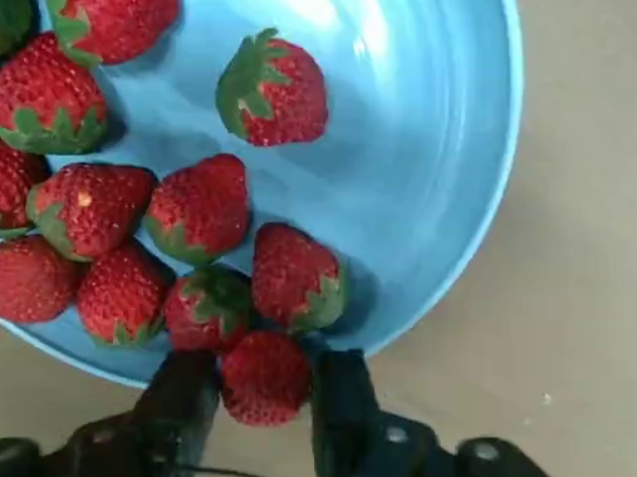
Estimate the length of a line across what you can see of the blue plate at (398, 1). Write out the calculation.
Actual size ~ 12.5 cm
Opposite edges: (122, 133), (517, 133)
Size in pixels = 517 - 122 = 395 px
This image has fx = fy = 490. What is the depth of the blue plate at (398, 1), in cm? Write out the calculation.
Depth = focal length * actual size / size in pixels = 490 * 12.5 / 395 = 15.5 cm
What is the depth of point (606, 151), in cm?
16.3
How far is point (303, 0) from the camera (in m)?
0.15
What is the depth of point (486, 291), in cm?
18.6
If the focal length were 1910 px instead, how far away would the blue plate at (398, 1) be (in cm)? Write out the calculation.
Depth = focal length * actual size / size in pixels = 1910 * 12.5 / 395 = 60.4 cm
